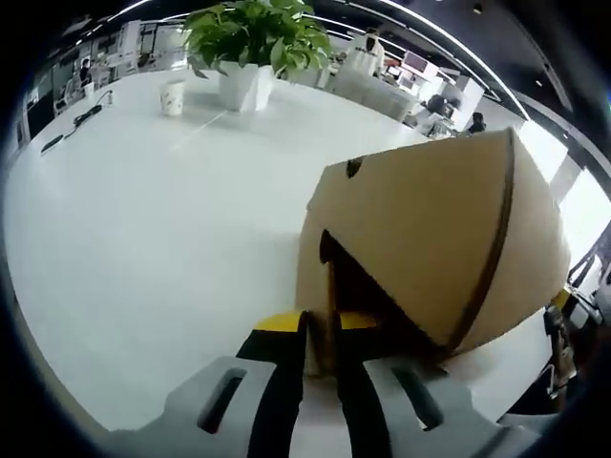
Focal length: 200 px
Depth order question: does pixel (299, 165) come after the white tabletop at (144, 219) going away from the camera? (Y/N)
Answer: Y
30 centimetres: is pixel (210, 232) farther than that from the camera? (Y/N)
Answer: N
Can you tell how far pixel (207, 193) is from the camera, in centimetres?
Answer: 22.8 centimetres
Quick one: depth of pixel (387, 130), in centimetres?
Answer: 66.9 centimetres
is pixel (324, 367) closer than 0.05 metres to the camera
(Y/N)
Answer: N
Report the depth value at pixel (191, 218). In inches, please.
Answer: 7.7 inches
